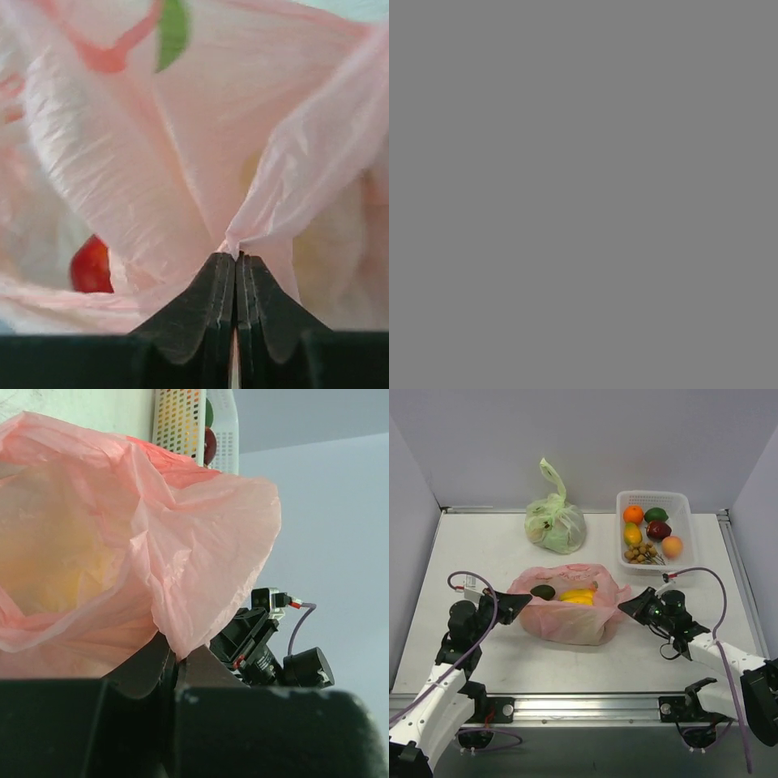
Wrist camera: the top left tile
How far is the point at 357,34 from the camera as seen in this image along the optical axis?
0.580ft

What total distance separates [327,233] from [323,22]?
0.319 ft

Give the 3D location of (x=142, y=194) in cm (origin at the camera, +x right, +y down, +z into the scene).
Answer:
(-2.1, 0.0, 18.2)

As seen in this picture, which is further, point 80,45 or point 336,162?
point 80,45

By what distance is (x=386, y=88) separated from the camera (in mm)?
154

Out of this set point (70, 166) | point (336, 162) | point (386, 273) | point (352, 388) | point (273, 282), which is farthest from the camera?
point (386, 273)

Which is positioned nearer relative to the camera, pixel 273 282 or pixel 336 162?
pixel 273 282

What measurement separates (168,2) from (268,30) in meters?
0.044

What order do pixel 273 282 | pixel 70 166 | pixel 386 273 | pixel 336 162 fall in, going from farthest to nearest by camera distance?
1. pixel 386 273
2. pixel 70 166
3. pixel 336 162
4. pixel 273 282

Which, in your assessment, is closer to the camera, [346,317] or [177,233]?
[177,233]

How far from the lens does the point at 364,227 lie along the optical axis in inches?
8.19

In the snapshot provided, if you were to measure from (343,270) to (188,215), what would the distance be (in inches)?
3.41

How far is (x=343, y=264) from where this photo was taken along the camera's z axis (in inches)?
8.31

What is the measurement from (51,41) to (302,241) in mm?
146

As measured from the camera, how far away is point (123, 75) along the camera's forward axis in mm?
191

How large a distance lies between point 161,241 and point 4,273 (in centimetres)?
15.8

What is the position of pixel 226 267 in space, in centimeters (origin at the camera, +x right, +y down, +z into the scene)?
(0.9, 2.1, 12.3)

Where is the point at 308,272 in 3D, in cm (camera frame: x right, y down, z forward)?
(5.8, 3.9, 21.6)

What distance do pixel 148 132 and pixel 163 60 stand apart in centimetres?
3.2

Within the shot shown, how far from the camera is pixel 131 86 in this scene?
0.626ft

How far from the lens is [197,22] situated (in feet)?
0.614

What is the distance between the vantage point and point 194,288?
0.106 meters

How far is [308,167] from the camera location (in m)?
0.152
